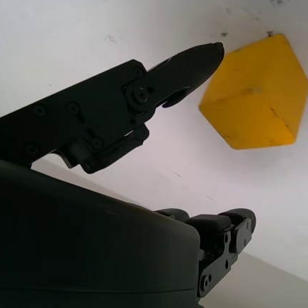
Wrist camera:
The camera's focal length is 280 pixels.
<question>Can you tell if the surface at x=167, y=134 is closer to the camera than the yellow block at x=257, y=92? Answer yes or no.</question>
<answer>No.</answer>
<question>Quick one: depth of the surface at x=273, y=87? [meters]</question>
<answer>Looks like 0.149 meters.</answer>
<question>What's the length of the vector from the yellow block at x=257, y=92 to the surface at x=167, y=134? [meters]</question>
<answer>Best guess: 0.197 meters.</answer>
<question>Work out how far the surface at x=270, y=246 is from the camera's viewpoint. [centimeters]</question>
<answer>Roughly 46.4 centimeters from the viewpoint.</answer>
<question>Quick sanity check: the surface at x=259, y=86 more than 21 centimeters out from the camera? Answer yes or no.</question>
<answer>No.</answer>
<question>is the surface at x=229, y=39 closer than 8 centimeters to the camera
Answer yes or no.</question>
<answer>No.</answer>
